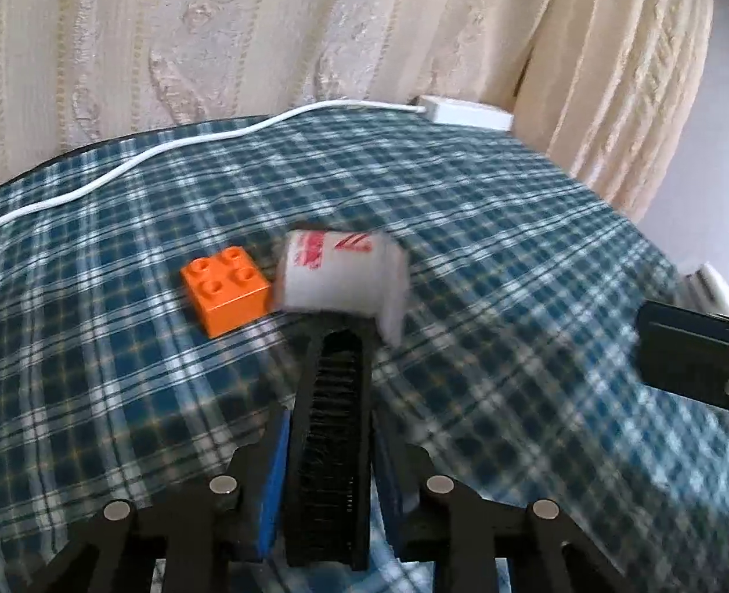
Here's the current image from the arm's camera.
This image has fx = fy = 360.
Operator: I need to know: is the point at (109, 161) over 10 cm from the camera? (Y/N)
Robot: Y
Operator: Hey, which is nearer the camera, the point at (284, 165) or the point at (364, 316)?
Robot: I'd say the point at (364, 316).
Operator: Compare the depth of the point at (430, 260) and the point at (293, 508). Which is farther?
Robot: Probably the point at (430, 260).
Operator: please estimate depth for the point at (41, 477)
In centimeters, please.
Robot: Looks like 8.0 cm.
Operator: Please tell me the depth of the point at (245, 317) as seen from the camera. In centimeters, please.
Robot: Its depth is about 14.8 cm.
